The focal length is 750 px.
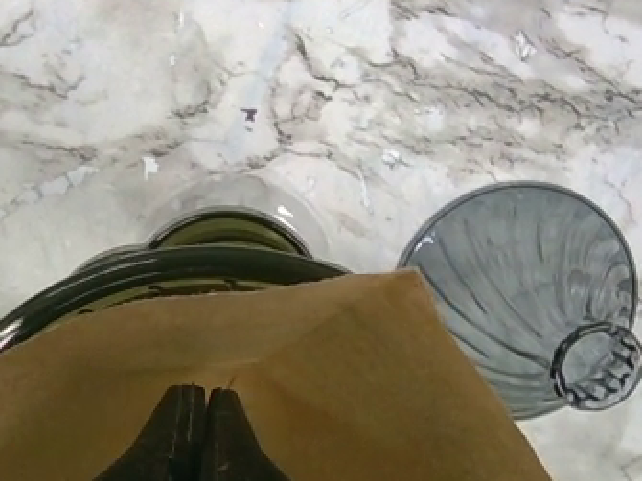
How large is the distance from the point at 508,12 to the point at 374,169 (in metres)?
0.082

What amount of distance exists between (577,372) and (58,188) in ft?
0.709

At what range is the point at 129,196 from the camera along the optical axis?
0.317 meters

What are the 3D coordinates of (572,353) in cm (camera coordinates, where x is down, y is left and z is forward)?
(3.9, -8.5, 26.5)

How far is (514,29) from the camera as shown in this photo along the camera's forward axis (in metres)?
0.325

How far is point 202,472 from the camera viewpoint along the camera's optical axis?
9.6 centimetres

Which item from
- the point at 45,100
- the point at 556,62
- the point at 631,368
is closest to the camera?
the point at 631,368

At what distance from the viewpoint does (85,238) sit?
31.8 cm

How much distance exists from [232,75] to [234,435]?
0.228 m

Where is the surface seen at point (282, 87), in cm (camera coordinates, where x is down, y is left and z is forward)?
(-6.3, 1.7, 31.7)

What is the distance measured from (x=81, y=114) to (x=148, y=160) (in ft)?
0.109

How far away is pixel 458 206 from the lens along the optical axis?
33.4cm

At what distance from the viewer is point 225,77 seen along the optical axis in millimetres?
314

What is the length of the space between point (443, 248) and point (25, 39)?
0.643ft

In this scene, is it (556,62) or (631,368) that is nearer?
(631,368)

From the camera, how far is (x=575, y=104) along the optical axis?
33.3 cm

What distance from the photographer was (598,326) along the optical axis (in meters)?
0.263

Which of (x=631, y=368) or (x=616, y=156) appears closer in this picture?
(x=631, y=368)

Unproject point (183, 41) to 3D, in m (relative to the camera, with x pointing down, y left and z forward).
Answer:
(-0.081, 0.057, 0.310)

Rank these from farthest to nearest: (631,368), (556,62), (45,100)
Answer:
(556,62), (45,100), (631,368)

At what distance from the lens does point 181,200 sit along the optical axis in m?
0.320

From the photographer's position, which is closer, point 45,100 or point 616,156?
point 45,100

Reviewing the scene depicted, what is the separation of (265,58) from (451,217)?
4.08 inches
